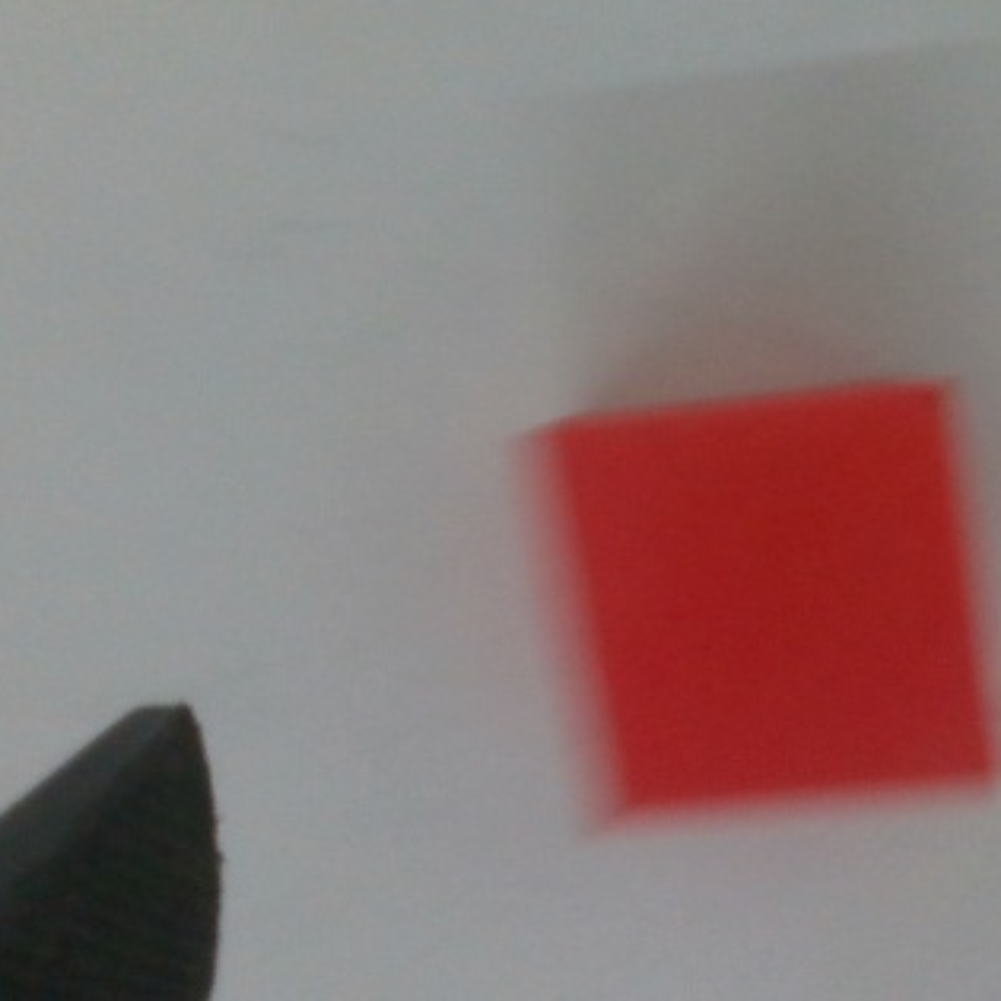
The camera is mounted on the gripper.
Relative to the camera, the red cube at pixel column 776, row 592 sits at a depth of 17.6 cm.
